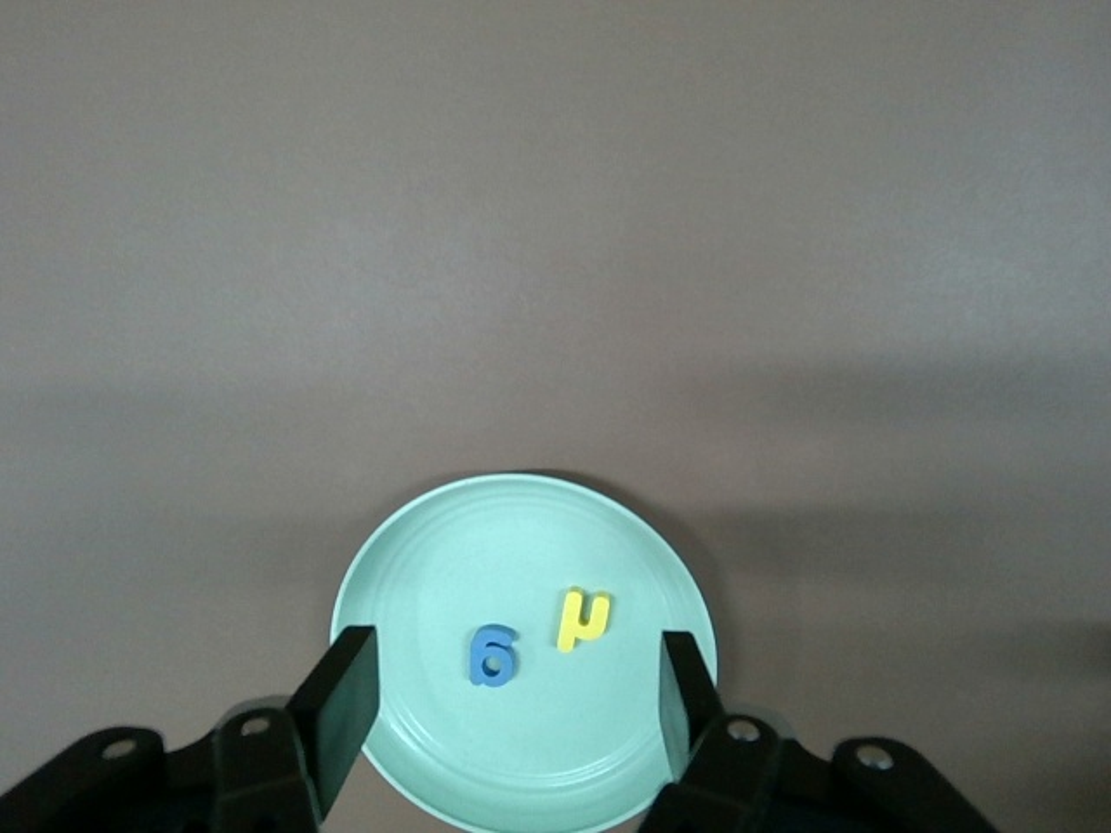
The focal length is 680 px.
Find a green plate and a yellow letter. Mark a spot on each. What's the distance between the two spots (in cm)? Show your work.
Green plate: pixel (507, 733), depth ≈ 37.2 cm
Yellow letter: pixel (573, 629), depth ≈ 35.2 cm
Difference across the image ≈ 7.4 cm
Depth difference = 37.2 - 35.2 = 2.0 cm
Distance = sqrt(difference across the image^2 + depth difference^2) = sqrt(7.4^2 + 2.0^2) = 7.7 cm
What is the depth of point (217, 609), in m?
0.383
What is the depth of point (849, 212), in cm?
32.4
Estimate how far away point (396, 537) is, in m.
0.352
